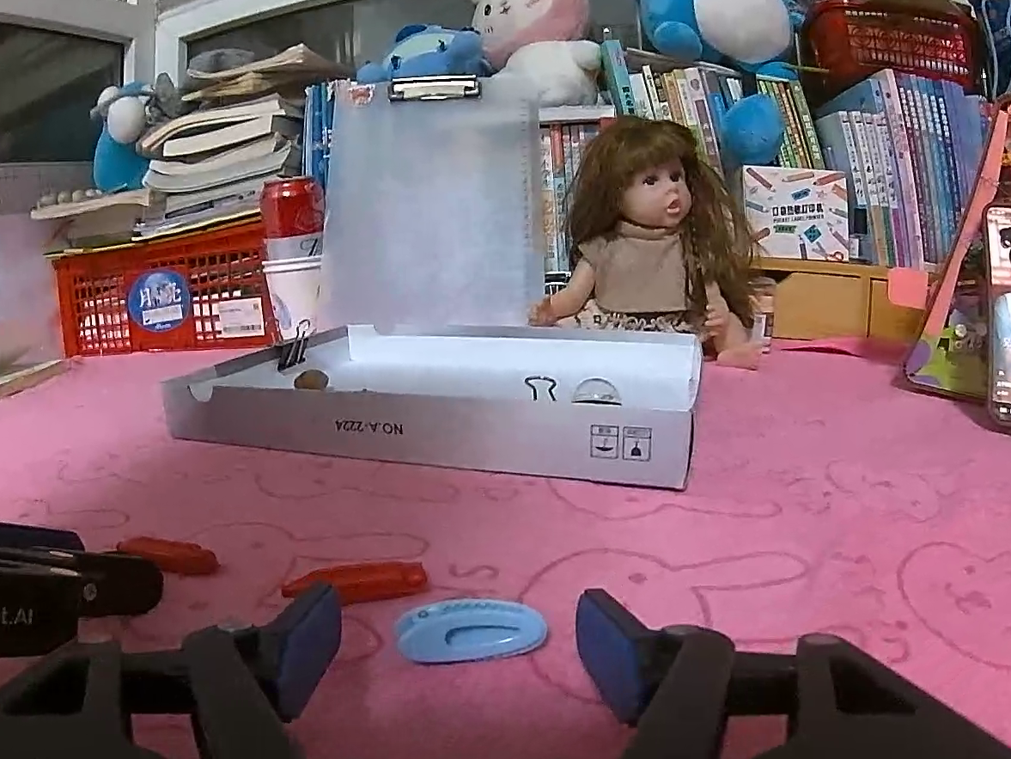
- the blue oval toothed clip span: 4.2 centimeters
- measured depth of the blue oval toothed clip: 17.3 centimeters
